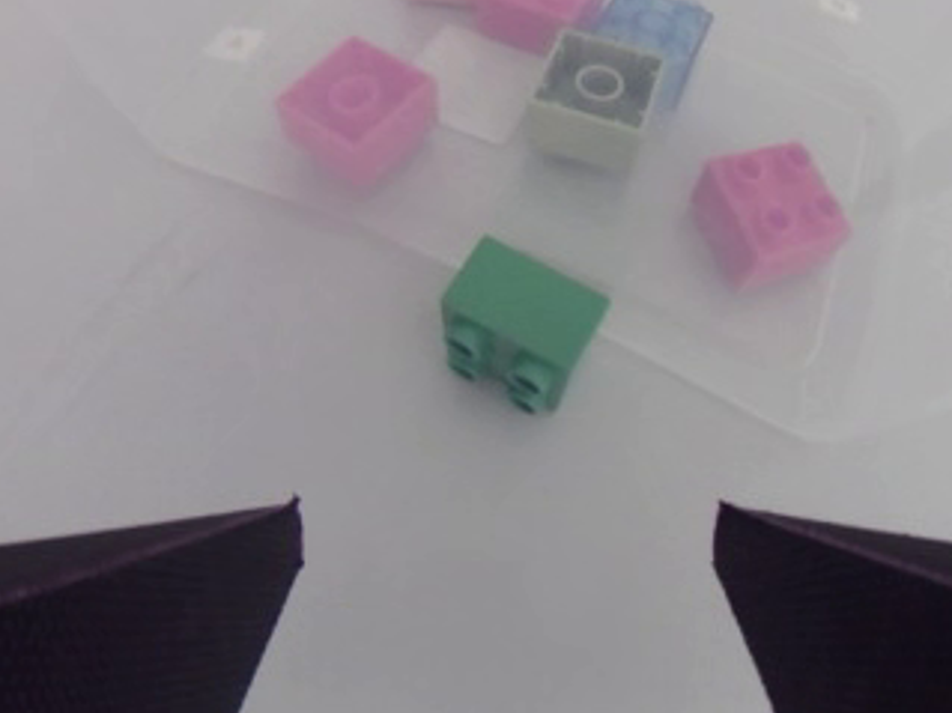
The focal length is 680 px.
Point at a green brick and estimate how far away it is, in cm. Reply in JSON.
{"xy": [520, 320], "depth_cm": 14.2}
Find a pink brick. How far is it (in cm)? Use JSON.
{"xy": [765, 207], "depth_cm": 16.7}
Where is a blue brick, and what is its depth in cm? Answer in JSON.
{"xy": [655, 28], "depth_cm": 18.6}
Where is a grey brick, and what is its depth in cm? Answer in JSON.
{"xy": [592, 96], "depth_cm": 17.4}
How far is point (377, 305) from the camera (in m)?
0.174
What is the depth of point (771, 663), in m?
0.081
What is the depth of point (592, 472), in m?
0.161
